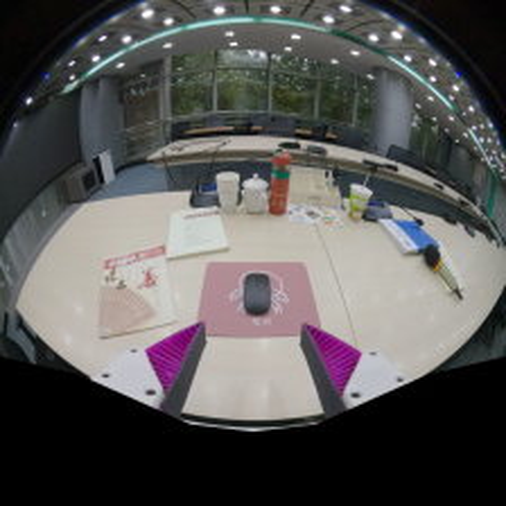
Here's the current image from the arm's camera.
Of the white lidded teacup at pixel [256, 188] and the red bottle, the white lidded teacup is less tall.
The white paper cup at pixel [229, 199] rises 81 millimetres from the work surface.
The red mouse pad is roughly 255 millimetres across.
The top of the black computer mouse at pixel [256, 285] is 34 millimetres above the work surface.
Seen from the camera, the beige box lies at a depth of 790 millimetres.
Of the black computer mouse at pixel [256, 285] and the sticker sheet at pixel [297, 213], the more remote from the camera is the sticker sheet.
